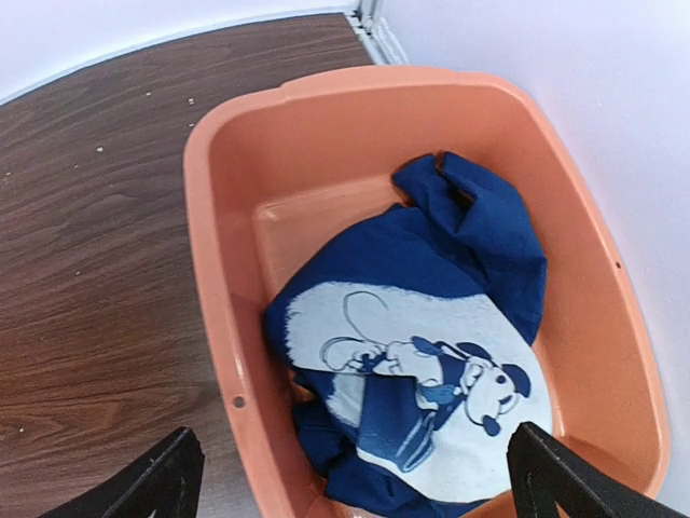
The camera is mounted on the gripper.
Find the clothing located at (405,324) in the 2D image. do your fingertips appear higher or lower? Lower
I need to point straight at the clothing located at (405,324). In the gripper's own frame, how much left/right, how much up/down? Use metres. 0.033 m to the right, then 0.043 m down
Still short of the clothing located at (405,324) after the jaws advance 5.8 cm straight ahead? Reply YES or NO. YES
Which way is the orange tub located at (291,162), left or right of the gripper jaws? Left
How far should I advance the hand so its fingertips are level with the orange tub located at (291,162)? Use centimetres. 22.3 cm
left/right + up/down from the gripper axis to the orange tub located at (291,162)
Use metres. 0.049 m to the left, then 0.043 m up
